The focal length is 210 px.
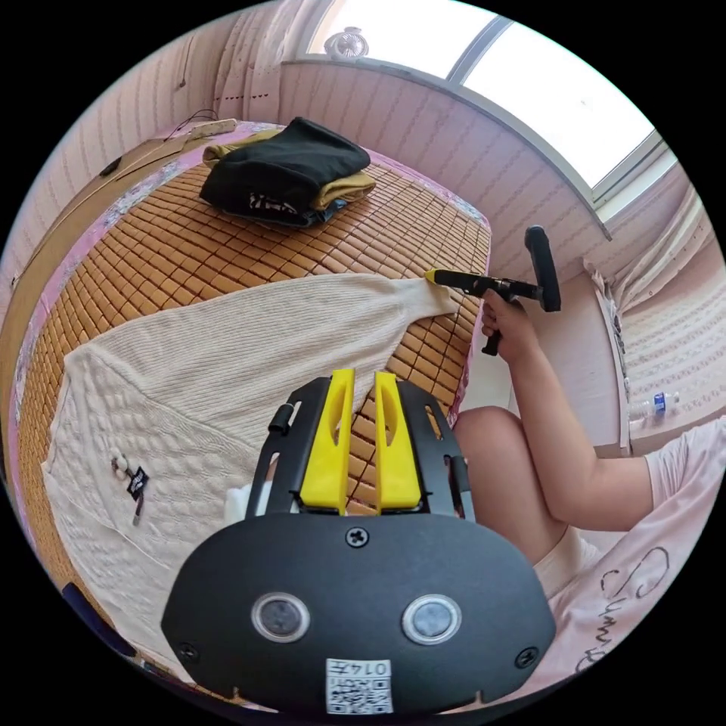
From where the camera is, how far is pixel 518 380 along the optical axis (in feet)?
0.950

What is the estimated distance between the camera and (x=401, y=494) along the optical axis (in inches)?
2.46

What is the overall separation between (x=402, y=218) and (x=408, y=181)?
0.240 metres

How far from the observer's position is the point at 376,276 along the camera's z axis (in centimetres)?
33.2

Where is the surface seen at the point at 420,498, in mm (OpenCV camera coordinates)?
(18, 43, 63)

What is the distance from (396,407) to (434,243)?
1.552ft

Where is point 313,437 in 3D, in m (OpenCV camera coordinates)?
(-0.021, 0.026, 0.080)

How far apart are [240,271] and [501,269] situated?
1634 mm

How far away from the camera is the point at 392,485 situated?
6.5cm

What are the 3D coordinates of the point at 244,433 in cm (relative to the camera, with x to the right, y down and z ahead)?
(-14.2, 7.3, 21.9)

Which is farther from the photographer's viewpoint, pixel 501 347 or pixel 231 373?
pixel 501 347

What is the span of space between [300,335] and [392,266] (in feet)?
0.712

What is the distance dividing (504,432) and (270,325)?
0.372 m

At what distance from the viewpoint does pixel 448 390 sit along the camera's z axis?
32.9 centimetres

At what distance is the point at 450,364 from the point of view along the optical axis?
1.114 ft

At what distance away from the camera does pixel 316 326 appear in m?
0.282

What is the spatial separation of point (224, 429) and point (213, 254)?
291 mm

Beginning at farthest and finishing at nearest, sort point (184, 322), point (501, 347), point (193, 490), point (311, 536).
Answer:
point (501, 347)
point (184, 322)
point (193, 490)
point (311, 536)

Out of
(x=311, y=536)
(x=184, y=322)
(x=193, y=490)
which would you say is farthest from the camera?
(x=184, y=322)

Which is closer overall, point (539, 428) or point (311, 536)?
point (311, 536)

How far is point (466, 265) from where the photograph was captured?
0.437m

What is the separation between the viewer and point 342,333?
290 mm

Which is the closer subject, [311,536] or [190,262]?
[311,536]
